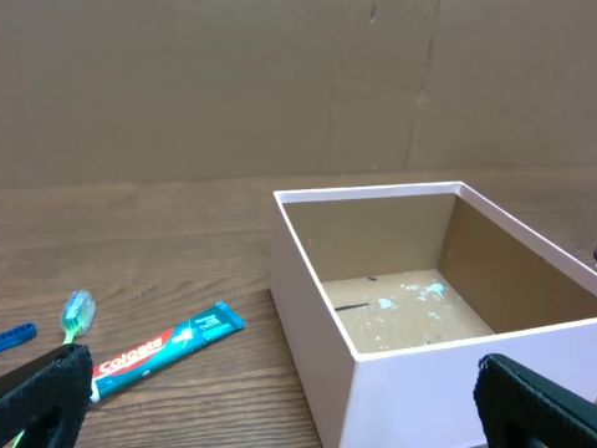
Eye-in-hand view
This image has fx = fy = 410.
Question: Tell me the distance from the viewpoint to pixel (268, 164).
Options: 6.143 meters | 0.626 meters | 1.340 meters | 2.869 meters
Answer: 0.626 meters

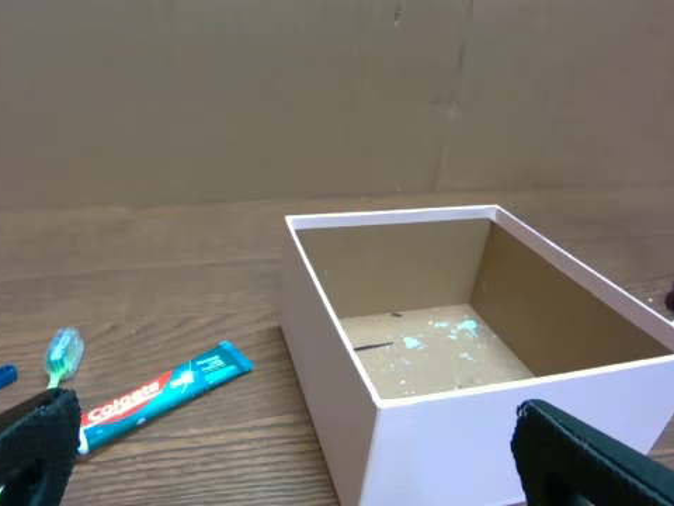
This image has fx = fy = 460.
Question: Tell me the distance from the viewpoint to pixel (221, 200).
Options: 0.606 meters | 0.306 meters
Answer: 0.606 meters

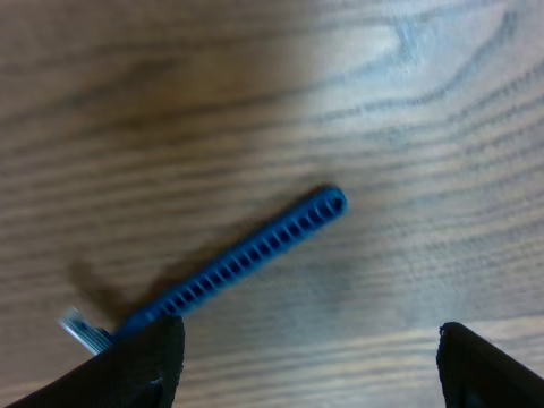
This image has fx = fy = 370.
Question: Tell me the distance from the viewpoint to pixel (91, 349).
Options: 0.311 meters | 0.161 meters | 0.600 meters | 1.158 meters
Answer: 0.161 meters

